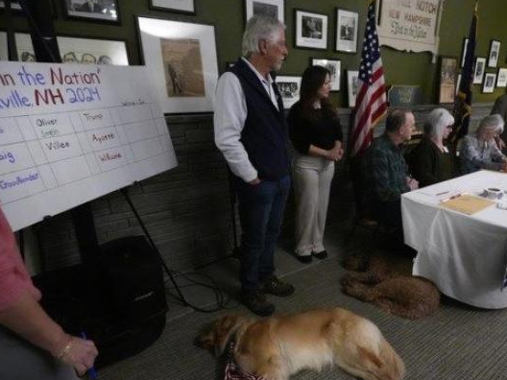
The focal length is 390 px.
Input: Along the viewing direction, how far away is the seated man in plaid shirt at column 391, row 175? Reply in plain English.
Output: The camera is separated from the seated man in plaid shirt at column 391, row 175 by 10.2 ft.
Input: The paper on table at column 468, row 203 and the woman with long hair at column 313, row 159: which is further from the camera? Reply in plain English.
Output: Of the paper on table at column 468, row 203 and the woman with long hair at column 313, row 159, the one with the larger depth is the woman with long hair.
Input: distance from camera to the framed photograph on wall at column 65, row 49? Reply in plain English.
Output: Looking through the camera, the framed photograph on wall at column 65, row 49 is about 8.5 ft away.
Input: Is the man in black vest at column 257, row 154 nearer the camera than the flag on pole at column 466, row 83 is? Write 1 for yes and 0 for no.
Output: 1
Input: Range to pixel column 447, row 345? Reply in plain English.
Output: From the viewpoint of this photo, pixel column 447, row 345 is 8.0 ft away.
